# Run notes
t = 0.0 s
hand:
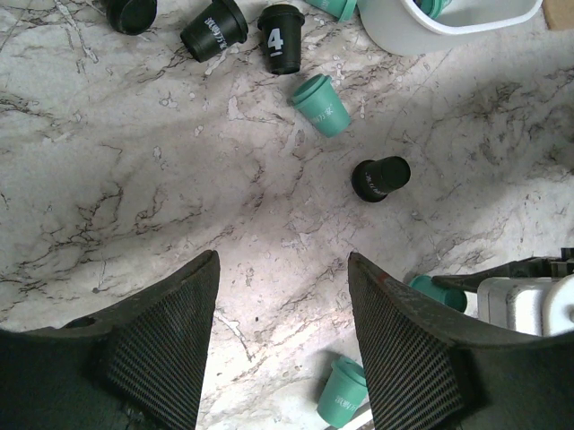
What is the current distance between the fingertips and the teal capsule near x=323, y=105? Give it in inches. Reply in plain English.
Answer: The fingertips are 6.2 inches from the teal capsule near x=323, y=105.
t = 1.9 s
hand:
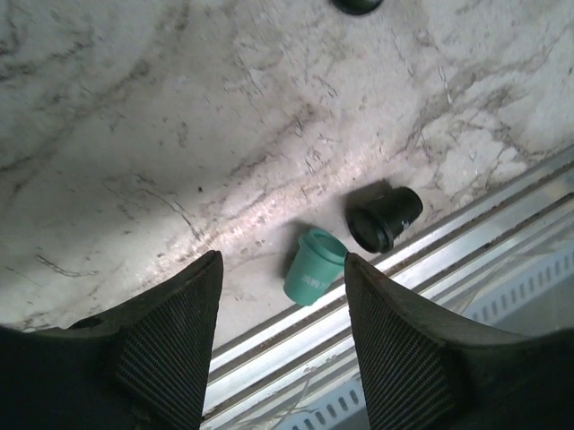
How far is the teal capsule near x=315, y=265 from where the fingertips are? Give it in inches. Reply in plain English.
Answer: The teal capsule near x=315, y=265 is 2.7 inches away.
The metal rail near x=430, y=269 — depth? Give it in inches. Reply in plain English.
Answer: The metal rail near x=430, y=269 sits about 11.2 inches away.
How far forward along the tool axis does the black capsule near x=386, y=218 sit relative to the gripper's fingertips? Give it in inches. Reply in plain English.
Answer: Something like 2.2 inches.
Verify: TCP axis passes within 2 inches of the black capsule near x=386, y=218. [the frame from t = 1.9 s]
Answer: no
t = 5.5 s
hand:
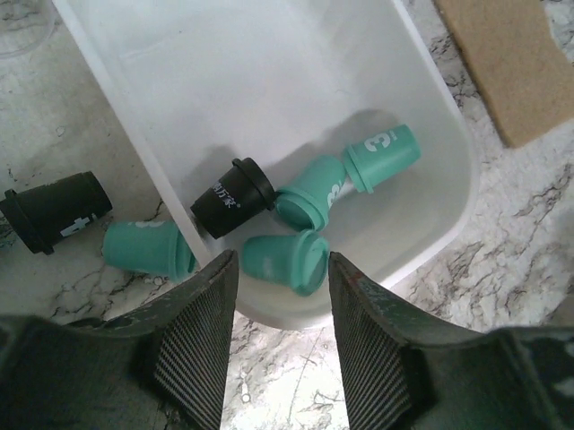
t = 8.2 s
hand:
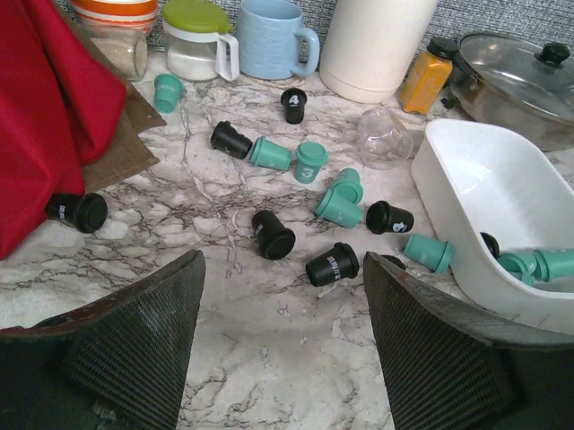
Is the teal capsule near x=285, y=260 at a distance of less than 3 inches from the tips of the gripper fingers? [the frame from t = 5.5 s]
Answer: yes
